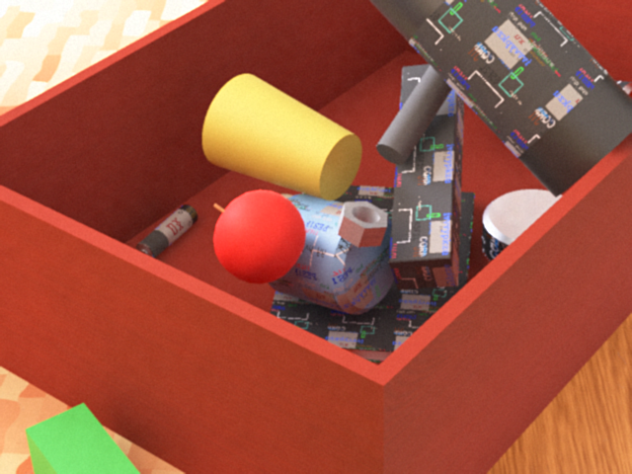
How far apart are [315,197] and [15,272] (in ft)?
0.779

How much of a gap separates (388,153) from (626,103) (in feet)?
0.604

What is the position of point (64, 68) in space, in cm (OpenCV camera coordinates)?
(-26.2, -17.6, 140.8)

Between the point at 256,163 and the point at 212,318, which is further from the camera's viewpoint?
the point at 256,163

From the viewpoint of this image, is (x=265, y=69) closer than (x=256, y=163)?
No

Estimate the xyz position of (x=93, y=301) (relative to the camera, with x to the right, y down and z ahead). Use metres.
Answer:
(-0.148, 0.043, 0.895)

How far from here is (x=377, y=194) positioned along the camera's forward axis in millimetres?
1175

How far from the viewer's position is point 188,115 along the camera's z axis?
1155mm

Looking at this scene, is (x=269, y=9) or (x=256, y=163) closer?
(x=256, y=163)

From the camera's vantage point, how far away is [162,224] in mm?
1137

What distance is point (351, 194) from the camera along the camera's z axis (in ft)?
3.858

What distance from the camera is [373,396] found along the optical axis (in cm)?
75.6

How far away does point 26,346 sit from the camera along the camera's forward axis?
38.76 inches

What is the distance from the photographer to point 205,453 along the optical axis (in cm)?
90.0

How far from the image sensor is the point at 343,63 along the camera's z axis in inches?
52.11

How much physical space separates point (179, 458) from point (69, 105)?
0.291m

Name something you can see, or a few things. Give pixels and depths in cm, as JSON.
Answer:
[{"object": "nut", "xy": [362, 224], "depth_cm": 95.2}, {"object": "battery", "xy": [168, 231], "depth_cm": 113.1}]

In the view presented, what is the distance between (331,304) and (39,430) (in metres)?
0.232
